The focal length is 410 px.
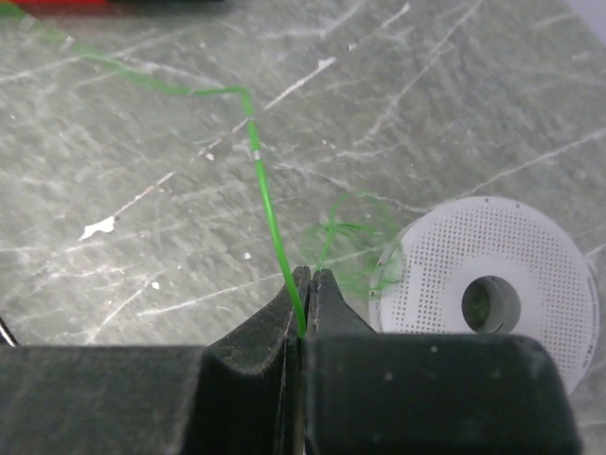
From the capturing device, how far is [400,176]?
1.437 ft

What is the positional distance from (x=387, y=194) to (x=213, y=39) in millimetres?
259

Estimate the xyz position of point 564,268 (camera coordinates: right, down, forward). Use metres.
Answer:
(0.239, 0.037, 0.357)

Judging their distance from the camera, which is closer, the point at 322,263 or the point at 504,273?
the point at 504,273

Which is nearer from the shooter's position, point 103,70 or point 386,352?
point 386,352

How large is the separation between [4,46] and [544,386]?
1.914 ft

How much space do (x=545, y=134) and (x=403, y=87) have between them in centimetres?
17.0

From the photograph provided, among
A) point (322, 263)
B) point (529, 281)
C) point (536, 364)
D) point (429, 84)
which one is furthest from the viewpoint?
point (429, 84)

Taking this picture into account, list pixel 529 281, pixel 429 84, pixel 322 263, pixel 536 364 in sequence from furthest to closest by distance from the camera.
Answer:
pixel 429 84 → pixel 322 263 → pixel 529 281 → pixel 536 364

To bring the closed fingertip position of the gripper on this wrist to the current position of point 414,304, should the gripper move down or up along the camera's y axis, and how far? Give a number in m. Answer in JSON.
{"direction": "down", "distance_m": 0.049}

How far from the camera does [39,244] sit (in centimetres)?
42.7

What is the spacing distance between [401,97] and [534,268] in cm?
22.9

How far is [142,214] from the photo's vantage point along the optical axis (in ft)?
1.42

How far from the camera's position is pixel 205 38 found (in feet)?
1.51

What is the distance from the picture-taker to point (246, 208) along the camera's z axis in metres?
0.43

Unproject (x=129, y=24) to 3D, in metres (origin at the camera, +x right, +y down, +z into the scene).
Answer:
(-0.191, -0.224, 0.463)

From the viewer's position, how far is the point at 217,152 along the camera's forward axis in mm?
441

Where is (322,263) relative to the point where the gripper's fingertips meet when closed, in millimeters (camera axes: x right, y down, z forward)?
(16, 18, 275)

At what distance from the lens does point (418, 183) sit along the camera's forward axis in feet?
1.43

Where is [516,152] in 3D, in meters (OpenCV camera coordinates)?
(0.239, -0.084, 0.442)

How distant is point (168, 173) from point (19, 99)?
0.18 metres

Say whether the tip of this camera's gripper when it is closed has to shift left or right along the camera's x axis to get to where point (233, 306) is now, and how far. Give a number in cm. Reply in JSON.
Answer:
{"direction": "left", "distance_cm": 7.3}

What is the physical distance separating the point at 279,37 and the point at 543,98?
12.20 inches

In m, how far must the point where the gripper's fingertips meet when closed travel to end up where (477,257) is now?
0.26

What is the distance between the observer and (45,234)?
428mm

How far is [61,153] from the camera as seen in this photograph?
0.44m

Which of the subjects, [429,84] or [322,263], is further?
[429,84]
